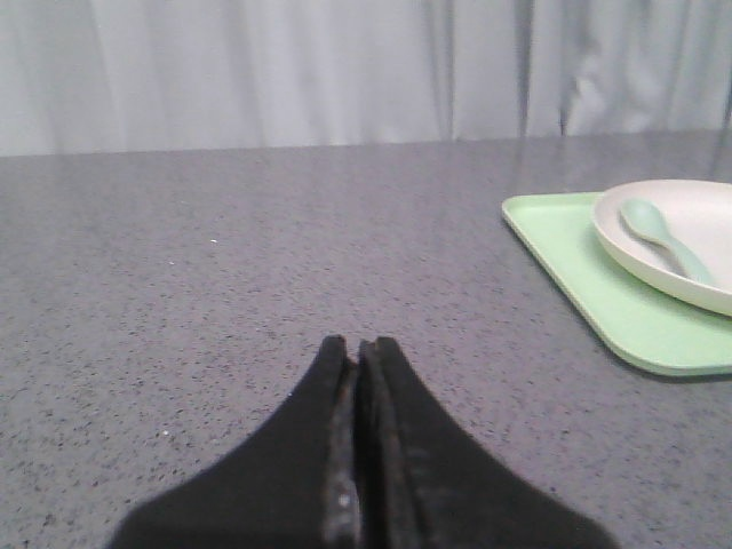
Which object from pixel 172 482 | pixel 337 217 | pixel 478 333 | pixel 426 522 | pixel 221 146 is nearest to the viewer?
pixel 426 522

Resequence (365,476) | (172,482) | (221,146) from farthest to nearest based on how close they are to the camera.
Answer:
(221,146) → (172,482) → (365,476)

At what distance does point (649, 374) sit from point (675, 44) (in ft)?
1.97

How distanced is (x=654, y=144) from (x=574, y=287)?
0.43m

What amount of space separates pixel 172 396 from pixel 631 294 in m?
0.33

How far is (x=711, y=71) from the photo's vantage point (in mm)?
786

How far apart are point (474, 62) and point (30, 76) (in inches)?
21.65

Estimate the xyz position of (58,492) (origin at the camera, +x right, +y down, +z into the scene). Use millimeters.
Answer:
(-148, 117, 271)

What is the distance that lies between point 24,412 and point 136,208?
292mm

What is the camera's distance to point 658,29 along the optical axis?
752 mm

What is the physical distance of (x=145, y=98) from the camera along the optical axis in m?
0.71

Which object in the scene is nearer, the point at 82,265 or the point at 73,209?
the point at 82,265

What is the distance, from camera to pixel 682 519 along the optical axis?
0.26 metres

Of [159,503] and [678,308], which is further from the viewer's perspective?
[678,308]

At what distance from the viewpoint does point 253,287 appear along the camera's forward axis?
437 mm

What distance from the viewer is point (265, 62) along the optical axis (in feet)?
2.32

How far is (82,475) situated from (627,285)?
38.3cm

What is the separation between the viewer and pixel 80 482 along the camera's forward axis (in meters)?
0.28

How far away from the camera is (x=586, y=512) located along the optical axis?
25.9cm

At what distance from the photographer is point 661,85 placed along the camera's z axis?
787 millimetres

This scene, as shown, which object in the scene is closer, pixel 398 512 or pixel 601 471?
pixel 398 512

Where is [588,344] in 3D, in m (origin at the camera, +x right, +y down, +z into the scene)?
(0.146, 0.063, 0.371)

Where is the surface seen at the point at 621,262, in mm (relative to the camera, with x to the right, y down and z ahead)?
(195, 10, 432)
